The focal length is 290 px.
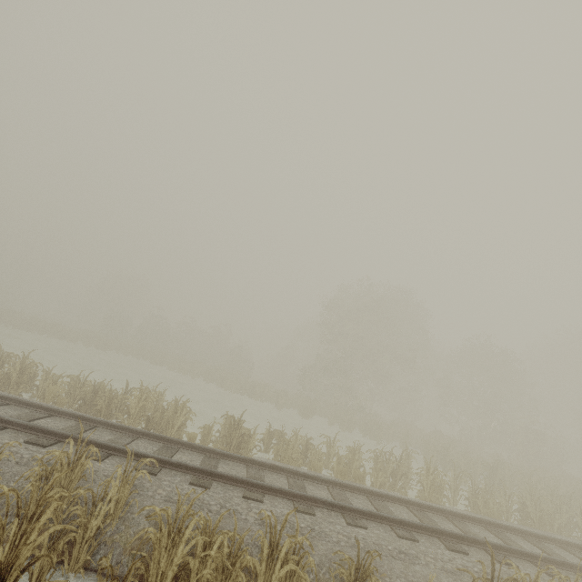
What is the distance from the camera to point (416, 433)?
2531 centimetres

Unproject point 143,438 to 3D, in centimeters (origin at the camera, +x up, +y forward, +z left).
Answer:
(-427, 841, 427)

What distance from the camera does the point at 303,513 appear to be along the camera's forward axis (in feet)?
21.5

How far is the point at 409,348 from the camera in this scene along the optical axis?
92.5ft

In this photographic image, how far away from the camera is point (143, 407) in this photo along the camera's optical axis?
1062 centimetres

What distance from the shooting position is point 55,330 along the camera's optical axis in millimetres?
33000

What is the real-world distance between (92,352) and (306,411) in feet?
84.5

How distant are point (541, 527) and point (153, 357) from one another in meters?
33.8

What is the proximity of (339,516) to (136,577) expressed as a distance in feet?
14.4

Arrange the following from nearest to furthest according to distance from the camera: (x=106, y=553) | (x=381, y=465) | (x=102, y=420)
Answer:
1. (x=106, y=553)
2. (x=102, y=420)
3. (x=381, y=465)

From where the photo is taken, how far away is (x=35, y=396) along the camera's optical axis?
11.6 m

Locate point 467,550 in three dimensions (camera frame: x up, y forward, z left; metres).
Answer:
(-6.19, 6.94, -4.22)

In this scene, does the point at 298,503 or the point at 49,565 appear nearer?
the point at 49,565

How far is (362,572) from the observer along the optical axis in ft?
15.3

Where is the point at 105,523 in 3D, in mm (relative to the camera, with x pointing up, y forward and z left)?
(-3945, 4941, 3158)

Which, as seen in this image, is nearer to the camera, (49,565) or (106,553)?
(49,565)

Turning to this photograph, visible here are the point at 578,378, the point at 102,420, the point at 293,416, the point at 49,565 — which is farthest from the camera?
the point at 578,378

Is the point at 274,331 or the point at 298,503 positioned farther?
the point at 274,331

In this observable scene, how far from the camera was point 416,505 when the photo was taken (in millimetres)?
8641

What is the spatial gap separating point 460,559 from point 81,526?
761cm
